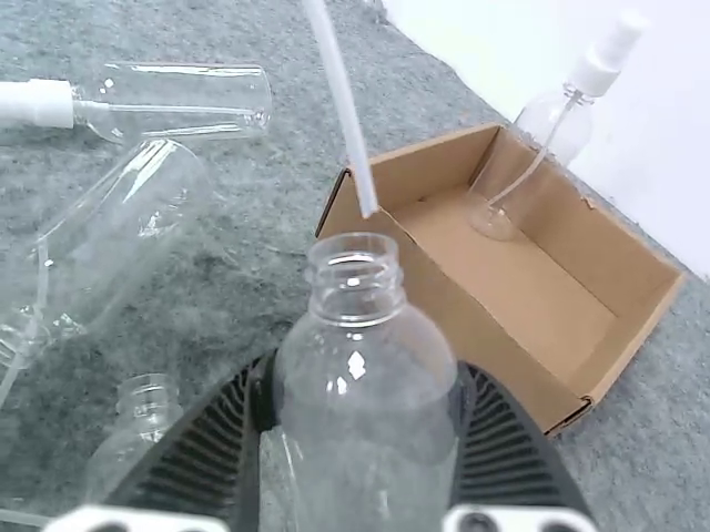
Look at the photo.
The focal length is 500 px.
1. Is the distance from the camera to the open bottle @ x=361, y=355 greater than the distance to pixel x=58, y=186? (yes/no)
no
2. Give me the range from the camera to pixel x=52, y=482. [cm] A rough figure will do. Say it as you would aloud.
seventeen centimetres
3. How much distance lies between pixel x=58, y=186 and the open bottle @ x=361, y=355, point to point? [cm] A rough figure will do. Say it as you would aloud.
twenty-one centimetres
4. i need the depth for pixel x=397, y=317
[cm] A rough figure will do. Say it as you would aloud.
eleven centimetres
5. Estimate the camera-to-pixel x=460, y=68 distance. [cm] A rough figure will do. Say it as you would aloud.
fifty-one centimetres
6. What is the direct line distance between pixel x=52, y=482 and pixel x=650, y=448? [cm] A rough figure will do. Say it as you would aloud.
twenty-eight centimetres
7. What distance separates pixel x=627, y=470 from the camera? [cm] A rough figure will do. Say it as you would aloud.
twenty-six centimetres
